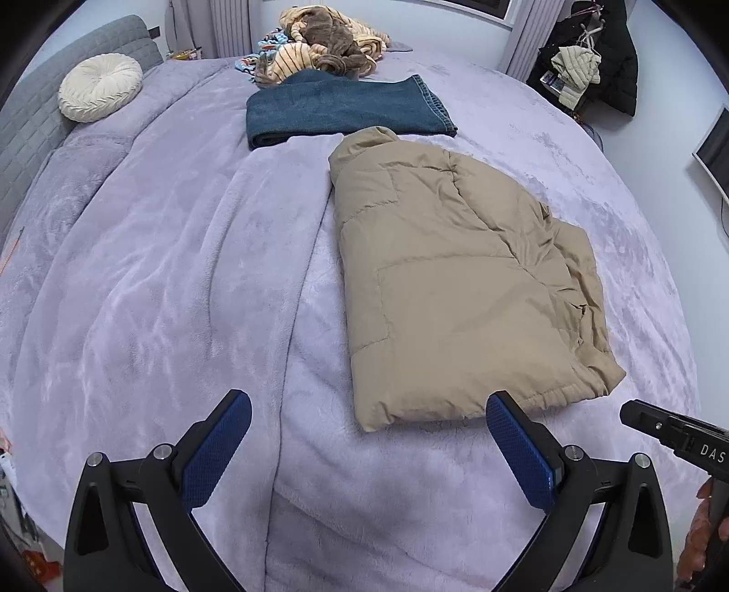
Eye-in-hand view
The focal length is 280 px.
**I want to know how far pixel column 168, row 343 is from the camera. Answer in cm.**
I'd say 27 centimeters.

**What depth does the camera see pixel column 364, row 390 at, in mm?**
229 millimeters from the camera.

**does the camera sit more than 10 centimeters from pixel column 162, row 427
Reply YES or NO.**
YES.

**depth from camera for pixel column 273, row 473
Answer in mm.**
It's about 235 millimeters away.

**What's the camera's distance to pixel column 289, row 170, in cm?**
Somewhere near 40 centimeters.

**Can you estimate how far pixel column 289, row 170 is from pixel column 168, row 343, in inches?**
Around 12 inches, point to point.

